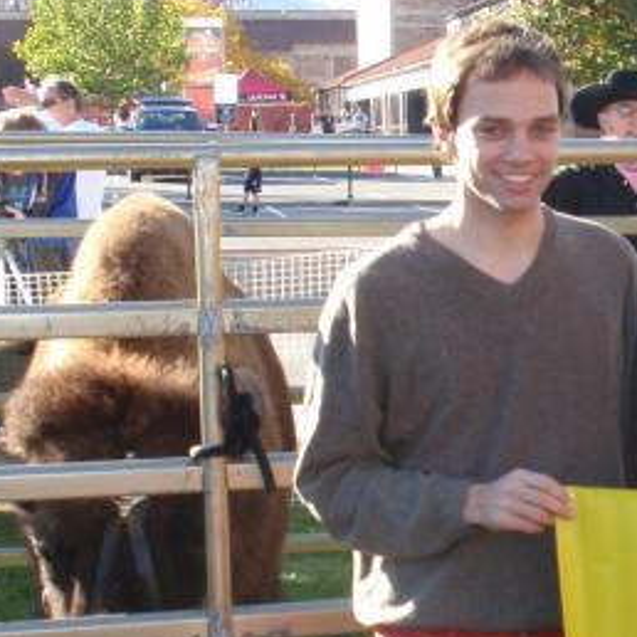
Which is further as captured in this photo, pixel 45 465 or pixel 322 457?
pixel 45 465

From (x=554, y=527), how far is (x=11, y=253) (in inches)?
262

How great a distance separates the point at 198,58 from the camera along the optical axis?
75994 millimetres

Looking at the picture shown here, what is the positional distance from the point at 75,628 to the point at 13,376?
427 cm

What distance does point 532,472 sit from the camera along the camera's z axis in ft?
8.94

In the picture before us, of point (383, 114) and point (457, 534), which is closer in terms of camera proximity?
point (457, 534)

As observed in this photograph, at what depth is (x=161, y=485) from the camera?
12.2 feet

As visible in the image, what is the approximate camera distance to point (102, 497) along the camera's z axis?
4.07 m

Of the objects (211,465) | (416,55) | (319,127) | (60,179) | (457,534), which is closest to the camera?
(457,534)

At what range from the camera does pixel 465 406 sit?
2.80 metres

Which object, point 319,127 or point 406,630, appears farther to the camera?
point 319,127

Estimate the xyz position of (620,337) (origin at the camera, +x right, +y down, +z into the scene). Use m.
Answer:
(0.56, 0.03, 2.92)

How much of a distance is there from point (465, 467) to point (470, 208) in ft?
1.53

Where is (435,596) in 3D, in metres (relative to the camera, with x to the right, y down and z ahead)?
(0.21, 0.50, 2.80)

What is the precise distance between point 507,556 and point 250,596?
201 cm

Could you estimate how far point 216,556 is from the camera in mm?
3710

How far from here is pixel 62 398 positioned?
172 inches

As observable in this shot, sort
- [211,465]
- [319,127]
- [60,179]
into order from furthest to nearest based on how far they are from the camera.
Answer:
[319,127], [60,179], [211,465]

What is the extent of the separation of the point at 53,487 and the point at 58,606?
0.66m

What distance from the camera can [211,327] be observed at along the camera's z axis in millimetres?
3726

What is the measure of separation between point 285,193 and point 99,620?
28893mm

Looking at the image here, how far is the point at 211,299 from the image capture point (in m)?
3.74

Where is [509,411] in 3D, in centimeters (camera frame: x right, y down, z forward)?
(34, 17, 280)
